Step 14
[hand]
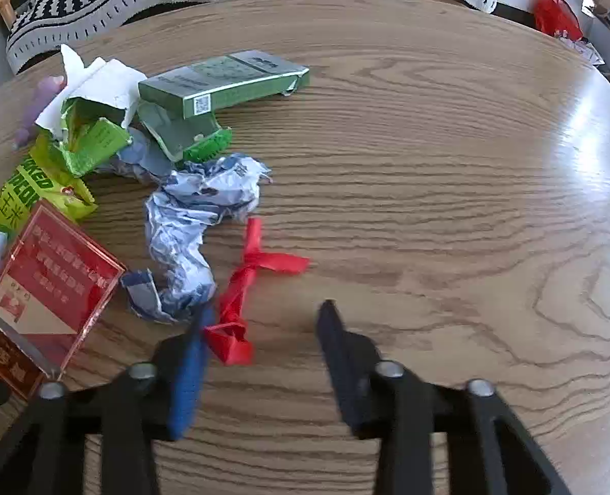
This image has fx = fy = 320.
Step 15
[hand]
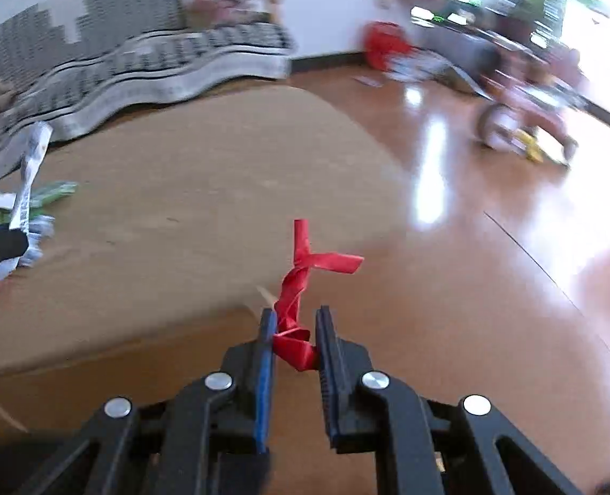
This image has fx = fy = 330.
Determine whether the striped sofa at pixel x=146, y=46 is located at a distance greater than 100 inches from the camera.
No.
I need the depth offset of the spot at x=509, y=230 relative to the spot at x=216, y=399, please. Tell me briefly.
Around 34.9 inches deeper.
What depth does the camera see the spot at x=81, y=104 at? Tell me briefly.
34.2 inches from the camera.
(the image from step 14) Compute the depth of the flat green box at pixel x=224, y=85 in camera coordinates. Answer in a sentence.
I'd estimate 5.8 inches.
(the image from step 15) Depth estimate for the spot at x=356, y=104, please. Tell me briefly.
Depth: 62.2 inches.
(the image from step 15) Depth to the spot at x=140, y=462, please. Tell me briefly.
Maybe 2.3 inches.
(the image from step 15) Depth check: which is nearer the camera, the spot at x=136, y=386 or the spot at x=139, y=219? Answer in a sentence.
The closer one is the spot at x=139, y=219.
